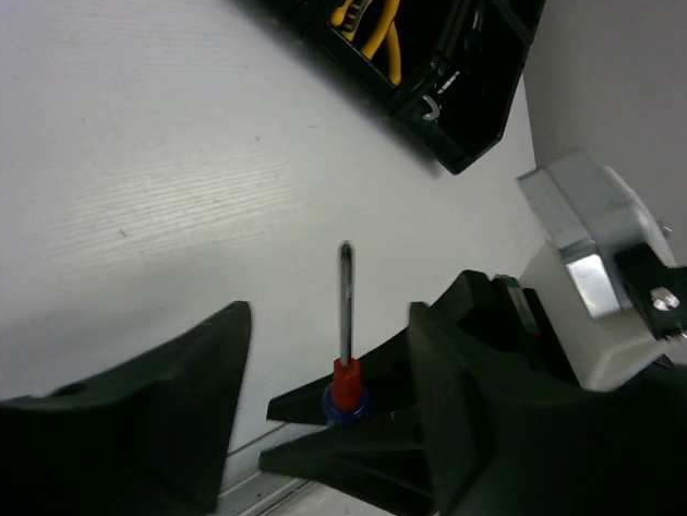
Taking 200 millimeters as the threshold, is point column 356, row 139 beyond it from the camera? yes
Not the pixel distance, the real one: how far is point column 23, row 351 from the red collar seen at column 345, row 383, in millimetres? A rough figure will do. approx. 248 millimeters
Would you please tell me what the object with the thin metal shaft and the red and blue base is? A screwdriver
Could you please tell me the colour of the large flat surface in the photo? White
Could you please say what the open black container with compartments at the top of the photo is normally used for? It is normally used for storing and carrying tools and small parts.
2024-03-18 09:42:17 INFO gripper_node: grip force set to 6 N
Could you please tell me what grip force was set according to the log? 6 N
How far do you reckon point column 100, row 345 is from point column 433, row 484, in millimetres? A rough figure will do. approx. 293 millimeters
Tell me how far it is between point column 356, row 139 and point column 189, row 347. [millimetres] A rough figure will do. approx. 384 millimeters
